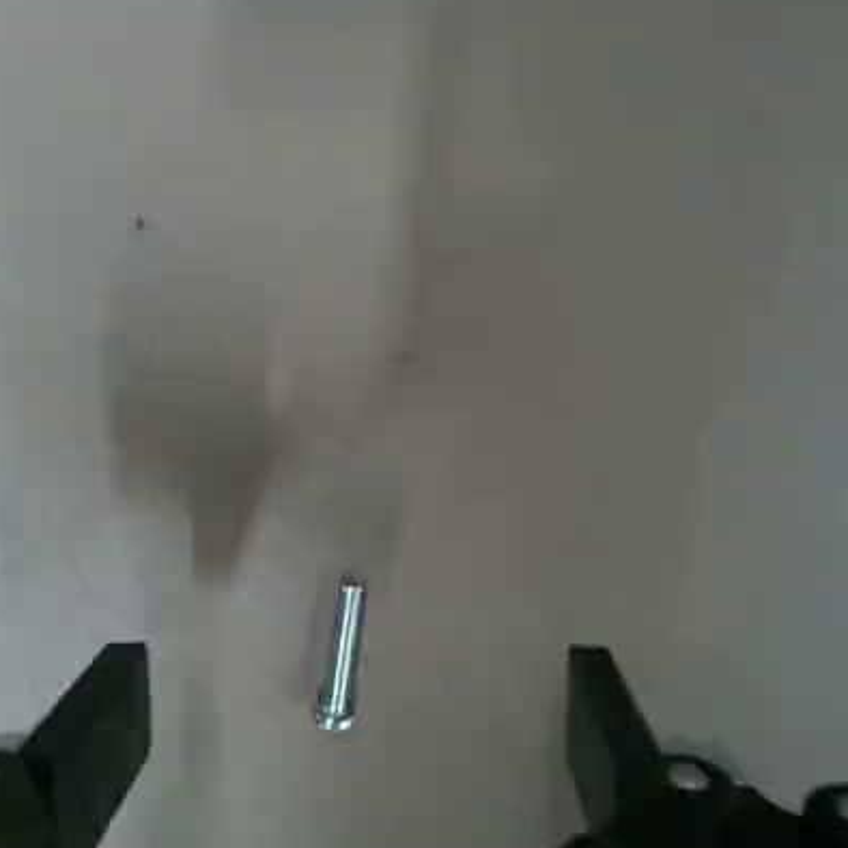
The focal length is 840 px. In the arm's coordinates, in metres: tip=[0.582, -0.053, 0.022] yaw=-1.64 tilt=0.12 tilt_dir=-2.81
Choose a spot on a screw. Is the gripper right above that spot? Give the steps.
Screw: pixel (336, 655)
Where the gripper would land: (364, 602)
Error right in the image ~ -0.006 m
Error up in the image ~ -0.013 m
Image right, in the arm's axes = (cos(yaw), sin(yaw)) = (cos(-1.64), sin(-1.64)) = (-0.069, -0.998)
Image up, in the arm's axes = (-sin(yaw), cos(yaw)) = (0.998, -0.069)
Move = error right * image right + error up * image up = -0.006 * (-0.069, -0.998) + (-0.013) * (0.998, -0.069) = (-0.013, 0.007) m
New position = tip + move = (0.582, -0.053) + (-0.013, 0.007) = (0.569, -0.046) m
Length of the move = sqrt((-0.013)**2 + 0.007**2) = 0.015 m
Lined up (within 0.02 m)? 0.015 < 0.02, so yes
